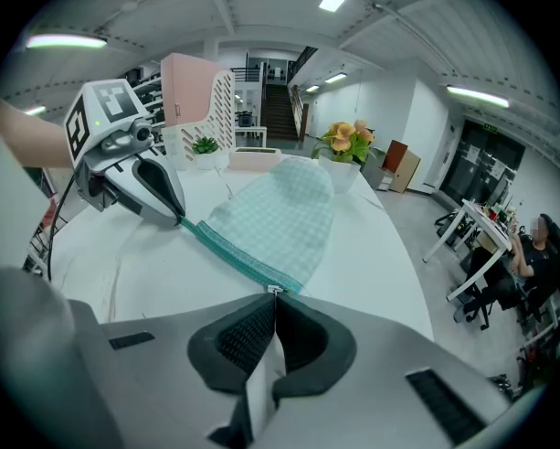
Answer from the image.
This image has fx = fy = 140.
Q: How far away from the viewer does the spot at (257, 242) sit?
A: 14.3 centimeters
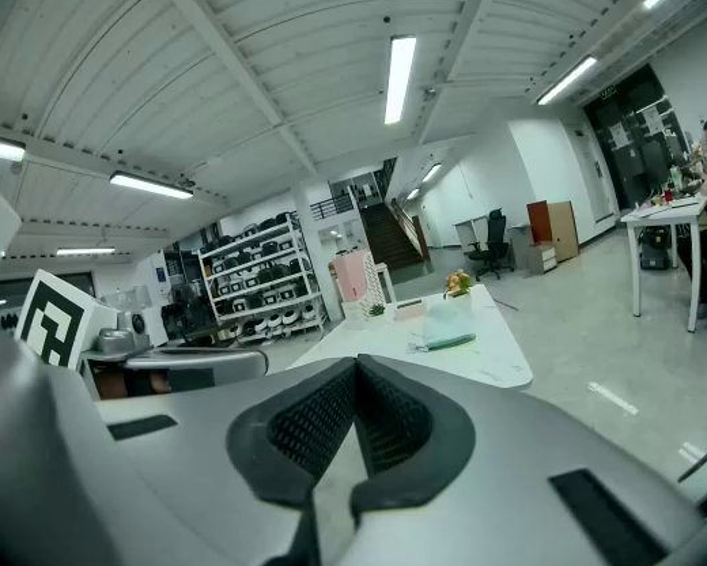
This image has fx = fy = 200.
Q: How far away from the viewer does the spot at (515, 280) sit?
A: 253.2 centimeters
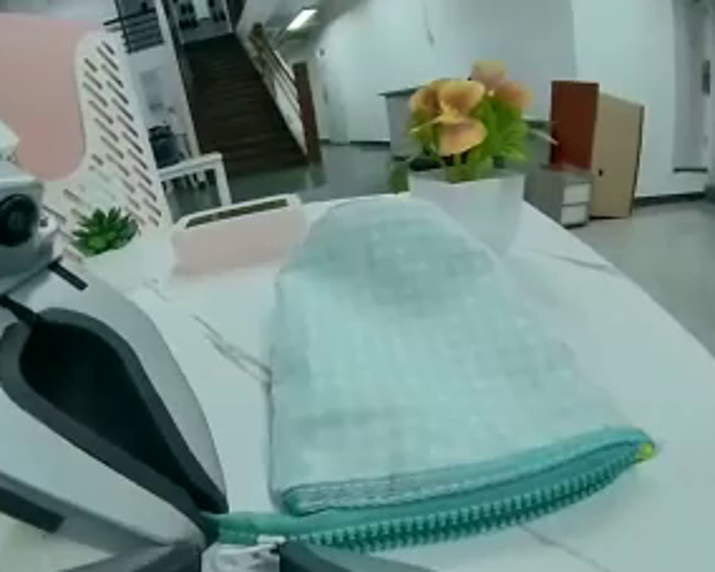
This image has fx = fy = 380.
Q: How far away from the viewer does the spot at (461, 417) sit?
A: 13.9 centimeters
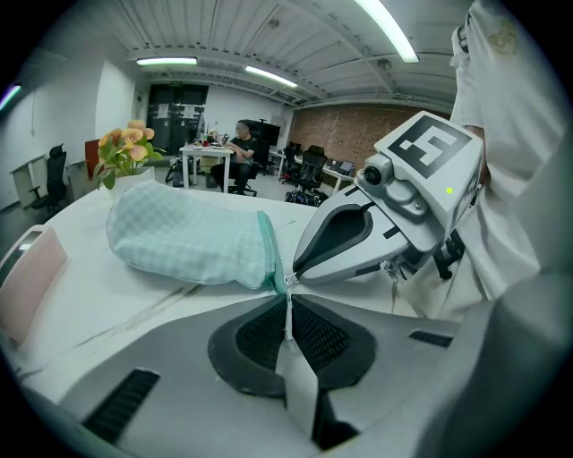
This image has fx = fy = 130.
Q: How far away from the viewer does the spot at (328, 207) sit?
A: 14.5 centimeters
